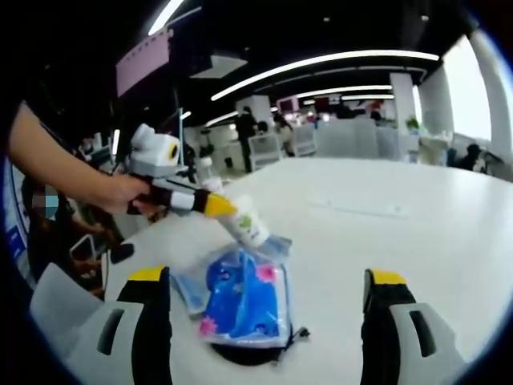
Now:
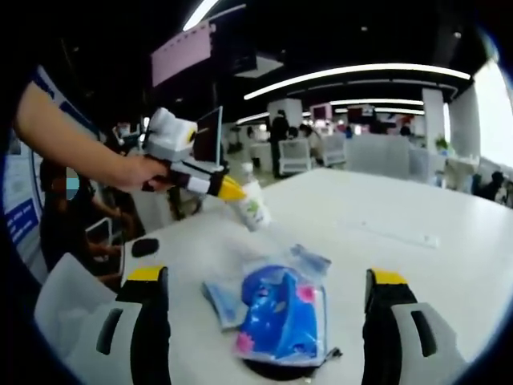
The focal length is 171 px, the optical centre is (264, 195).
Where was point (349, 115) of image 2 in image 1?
[316, 105]
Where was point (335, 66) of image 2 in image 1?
[300, 58]
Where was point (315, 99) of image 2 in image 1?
[282, 94]
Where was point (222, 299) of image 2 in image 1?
[189, 288]
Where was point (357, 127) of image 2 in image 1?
[325, 117]
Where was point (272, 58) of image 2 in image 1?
[236, 57]
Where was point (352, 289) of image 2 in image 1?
[318, 266]
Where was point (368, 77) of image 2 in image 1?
[334, 67]
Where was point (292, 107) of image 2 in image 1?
[260, 103]
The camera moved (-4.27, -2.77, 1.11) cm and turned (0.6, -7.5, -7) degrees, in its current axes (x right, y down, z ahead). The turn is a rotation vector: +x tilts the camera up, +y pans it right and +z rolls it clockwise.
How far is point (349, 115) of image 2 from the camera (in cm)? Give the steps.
In image 1: (316, 105)
Lens distortion: too large to triangulate
Depth ~ 282.6 cm
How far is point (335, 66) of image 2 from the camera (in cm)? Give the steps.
In image 1: (300, 58)
Lens distortion: too large to triangulate
Depth ~ 279.8 cm
